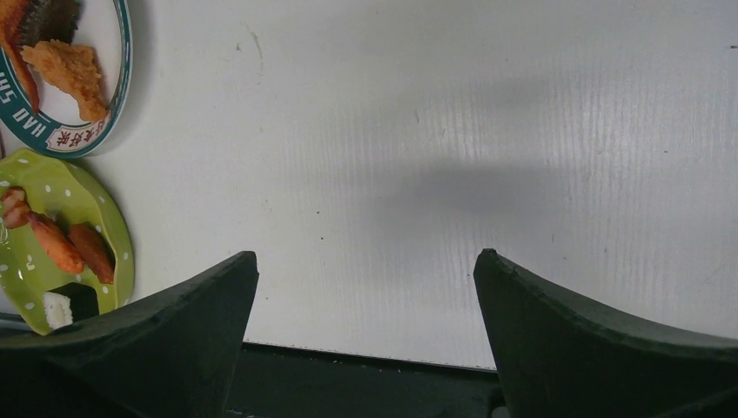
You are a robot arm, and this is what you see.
To slip past the sushi roll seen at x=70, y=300 without contact, should the gripper travel along the right or left part of the frame?
Right.

Which thirds line would the green dotted plate seen at x=68, y=196 have to cross the centre of the frame to reach: left or right?
Right.

If a spotlight crossed the photo starting at the left edge, would it light the green dotted plate seen at x=68, y=196 after or before lighting the centre?
Before.

